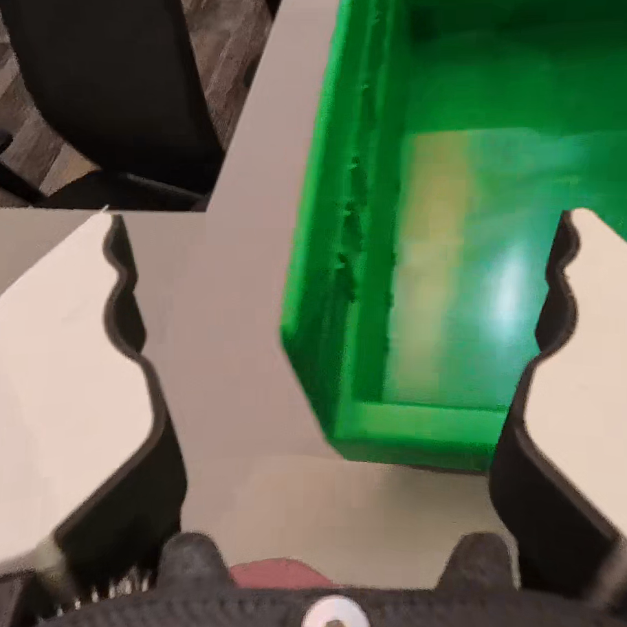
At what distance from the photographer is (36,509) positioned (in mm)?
67

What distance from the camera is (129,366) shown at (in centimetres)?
8.4

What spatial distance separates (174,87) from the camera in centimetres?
90.4

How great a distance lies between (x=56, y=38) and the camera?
3.143 ft

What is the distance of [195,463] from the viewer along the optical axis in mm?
255

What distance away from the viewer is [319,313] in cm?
18.2

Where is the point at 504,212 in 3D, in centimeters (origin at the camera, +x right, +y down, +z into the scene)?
(9.9, -5.5, 27.5)

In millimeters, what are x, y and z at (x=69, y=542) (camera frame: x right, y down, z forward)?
(-26, 24, 65)

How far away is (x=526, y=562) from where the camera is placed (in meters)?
0.16

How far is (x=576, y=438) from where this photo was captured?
0.235 feet

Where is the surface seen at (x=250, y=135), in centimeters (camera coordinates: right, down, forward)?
(-3.9, -11.7, 34.3)

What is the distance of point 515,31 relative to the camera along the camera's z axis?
32.9cm

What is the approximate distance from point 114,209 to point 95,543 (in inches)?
48.29
